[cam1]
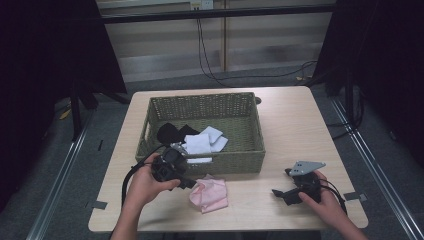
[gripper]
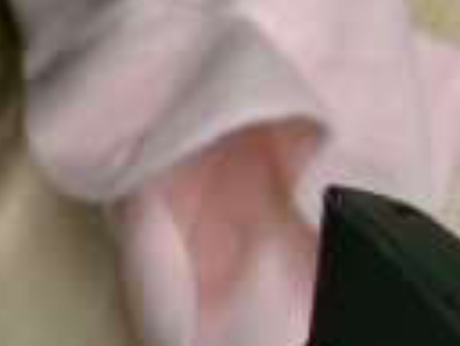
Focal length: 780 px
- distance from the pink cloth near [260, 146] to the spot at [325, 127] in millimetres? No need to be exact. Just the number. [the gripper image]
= 14
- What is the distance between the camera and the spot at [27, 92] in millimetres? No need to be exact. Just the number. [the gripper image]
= 173
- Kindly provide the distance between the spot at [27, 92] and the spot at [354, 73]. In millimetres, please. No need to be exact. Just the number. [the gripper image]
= 73
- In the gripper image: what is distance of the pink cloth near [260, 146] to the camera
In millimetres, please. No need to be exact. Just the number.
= 176
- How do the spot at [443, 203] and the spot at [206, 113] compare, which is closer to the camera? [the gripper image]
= spot at [206, 113]
